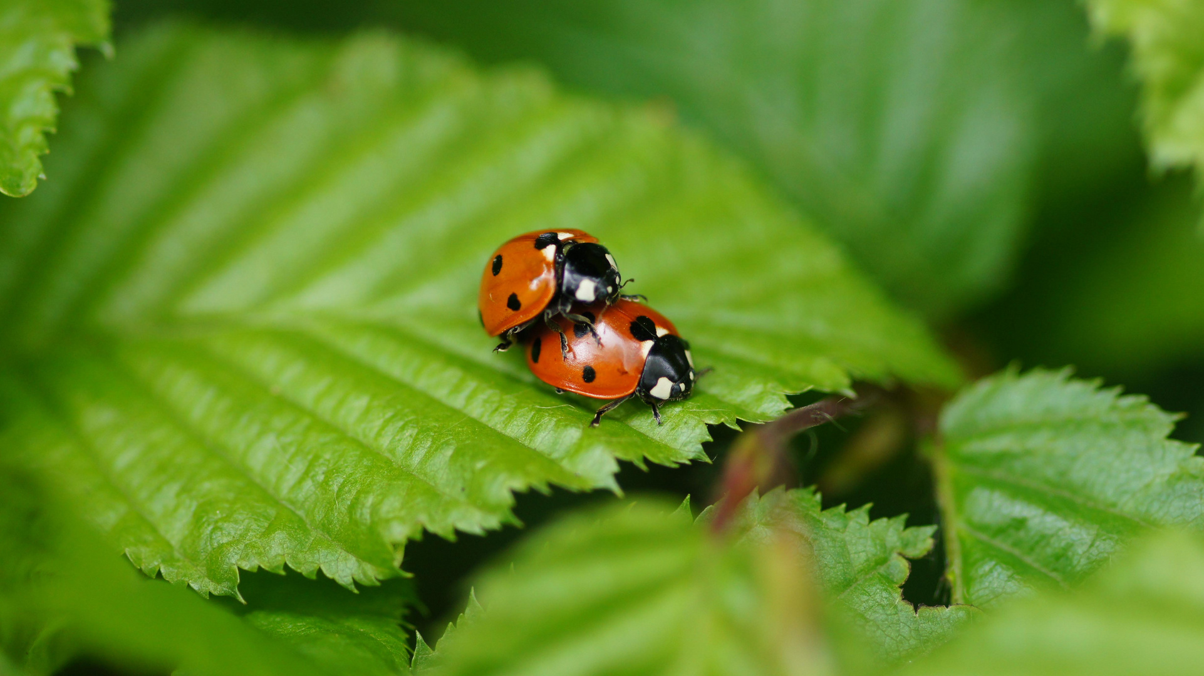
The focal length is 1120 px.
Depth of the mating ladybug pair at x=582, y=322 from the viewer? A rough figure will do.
5 cm
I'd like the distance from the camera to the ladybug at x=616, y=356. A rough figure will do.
5 cm
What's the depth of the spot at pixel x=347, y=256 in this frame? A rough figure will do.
6 cm
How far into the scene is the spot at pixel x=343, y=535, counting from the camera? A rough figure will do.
4 cm
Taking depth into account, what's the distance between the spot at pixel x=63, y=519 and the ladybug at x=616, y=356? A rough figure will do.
2 cm
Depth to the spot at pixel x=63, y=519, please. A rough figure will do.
5 cm
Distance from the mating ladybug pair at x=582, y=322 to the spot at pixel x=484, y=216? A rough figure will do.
1 cm
